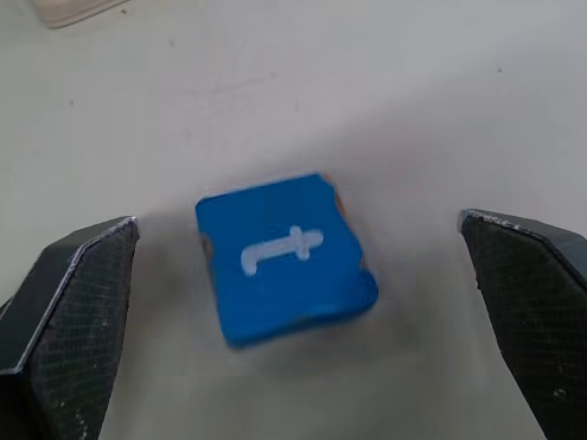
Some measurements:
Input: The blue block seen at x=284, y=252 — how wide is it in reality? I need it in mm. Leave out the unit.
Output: 31
